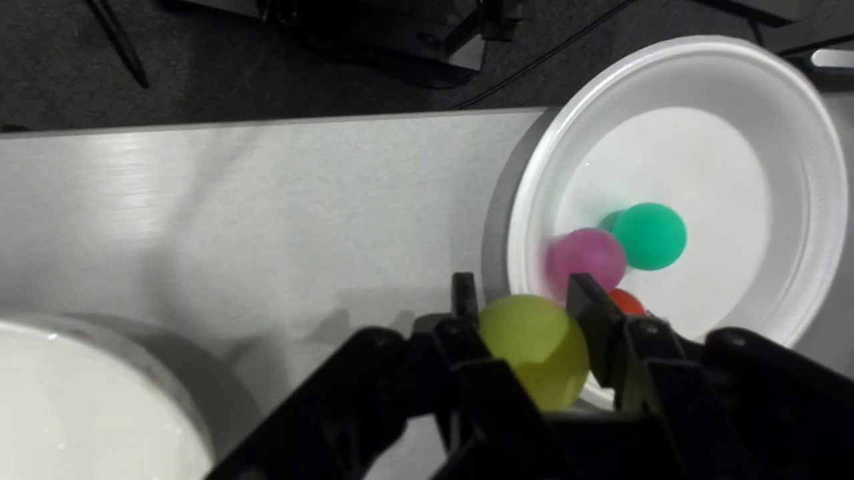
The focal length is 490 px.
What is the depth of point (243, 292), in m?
0.265
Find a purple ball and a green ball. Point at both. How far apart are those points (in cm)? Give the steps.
Purple ball: pixel (585, 252), depth ≈ 26.9 cm
Green ball: pixel (648, 231), depth ≈ 27.2 cm
Difference in the image plane ≈ 3.8 cm
Depth difference = 27.2 − 26.9 = 0.3 cm
Straight-line distance = √(difference in the image plane² + depth difference²) = √(3.8² + 0.3²) = 3.8 cm
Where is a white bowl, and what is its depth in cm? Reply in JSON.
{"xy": [695, 131], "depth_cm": 30.2}
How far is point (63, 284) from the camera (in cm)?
24.4
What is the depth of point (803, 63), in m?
0.992
